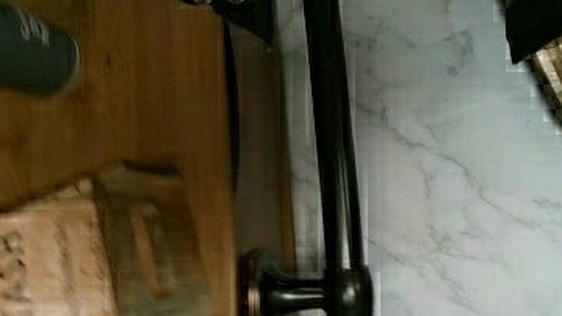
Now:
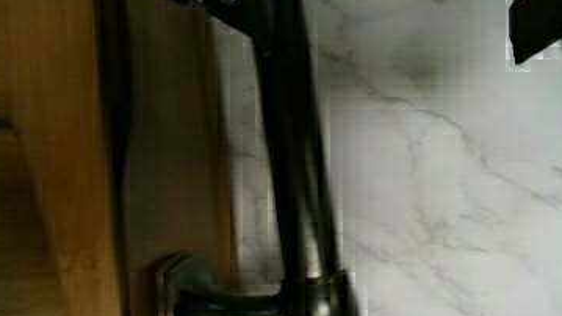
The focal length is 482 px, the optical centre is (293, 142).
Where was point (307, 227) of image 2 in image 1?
[344, 234]
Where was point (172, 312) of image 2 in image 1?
[258, 286]
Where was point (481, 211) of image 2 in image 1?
[476, 230]
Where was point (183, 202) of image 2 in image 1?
[264, 215]
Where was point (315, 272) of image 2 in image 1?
[347, 265]
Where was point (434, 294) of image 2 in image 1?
[439, 289]
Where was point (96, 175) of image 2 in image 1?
[222, 202]
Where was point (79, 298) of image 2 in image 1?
[212, 269]
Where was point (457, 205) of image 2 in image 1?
[459, 225]
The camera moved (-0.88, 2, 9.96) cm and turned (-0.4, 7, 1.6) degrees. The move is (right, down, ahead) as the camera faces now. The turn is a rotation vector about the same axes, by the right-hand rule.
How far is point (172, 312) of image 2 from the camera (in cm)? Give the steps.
Match in image 1: (258, 286)
Lens distortion: small
Without the rotation = (258, 286) rotated by (0.4, -7, -1.6) degrees = (202, 286)
Disparity in x = 202 - 172 = 30 px
Pixels from centre = 202 - 293 = -91 px
Depth = (focal length × move right - pixels from centre × move ahead) / disparity = (482 × (-0.88) - (-91) × 9.96) / 30 = (-424.16 - (-906.36)) / 30 = 482.2 / 30 = 16.1 cm
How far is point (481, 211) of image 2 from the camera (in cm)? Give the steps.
Match in image 1: (476, 230)
Lens distortion: small
Without the rotation = (476, 230) rotated by (0.4, -7, -1.6) degrees = (413, 219)
Disparity in x = 413 - 481 = -68 px
Pixels from centre = 413 - 293 = 120 px
Depth = (focal length × move right - pixels from centre × move ahead) / disparity = (482 × (-0.88) - 120 × 9.96) / (-68) = (-424.16 - 1195.2) / (-68) = -1619.36 / (-68) = 23.8 cm
